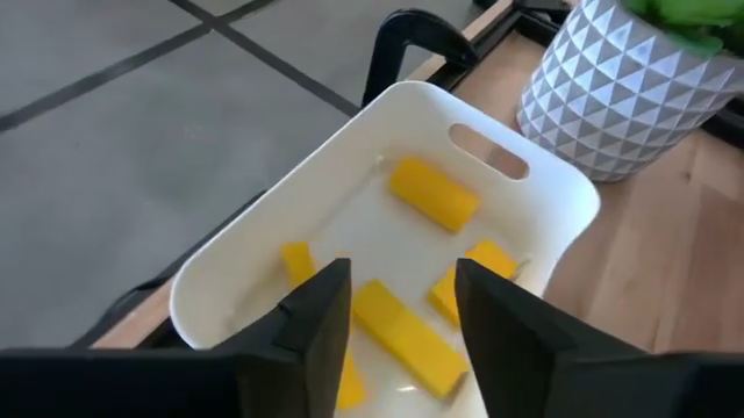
Before I go further, how long is the yellow bar near x=435, y=364 (mm)?
roughly 74mm
I need to know which of the yellow bar near x=435, y=364 and the white bin is farther from the camera.
the white bin
How broad is the yellow bar near x=435, y=364 (mm)?
roughly 25mm
